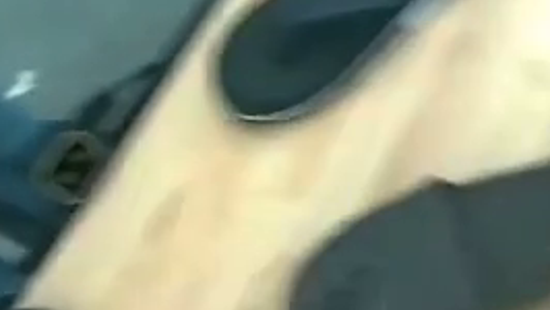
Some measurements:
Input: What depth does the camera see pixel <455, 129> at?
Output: 465 mm, roughly.
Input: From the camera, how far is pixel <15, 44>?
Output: It's roughly 1984 mm from the lens.
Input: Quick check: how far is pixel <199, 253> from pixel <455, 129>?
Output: 199 mm
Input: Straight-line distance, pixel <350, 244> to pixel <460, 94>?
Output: Just about 143 mm.
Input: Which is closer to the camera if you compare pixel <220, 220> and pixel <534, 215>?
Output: That's pixel <534, 215>.
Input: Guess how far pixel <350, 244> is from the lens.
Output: 428 mm.
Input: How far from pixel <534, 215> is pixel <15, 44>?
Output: Straight line: 1826 mm.
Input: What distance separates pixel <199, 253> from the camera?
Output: Somewhere near 483 mm.
